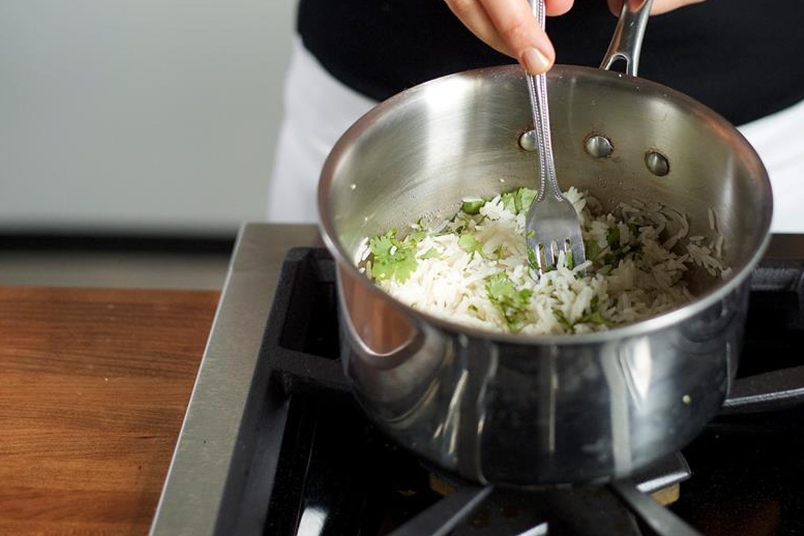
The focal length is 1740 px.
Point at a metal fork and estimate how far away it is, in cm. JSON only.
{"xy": [550, 199], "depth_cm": 84.1}
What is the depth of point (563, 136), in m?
0.86
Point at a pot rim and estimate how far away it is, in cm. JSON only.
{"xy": [542, 341], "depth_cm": 67.4}
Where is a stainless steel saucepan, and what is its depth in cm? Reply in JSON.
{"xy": [558, 373], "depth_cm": 68.8}
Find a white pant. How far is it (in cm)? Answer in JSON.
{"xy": [780, 143], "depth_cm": 110.6}
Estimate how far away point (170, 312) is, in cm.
91.5
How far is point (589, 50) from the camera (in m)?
1.05
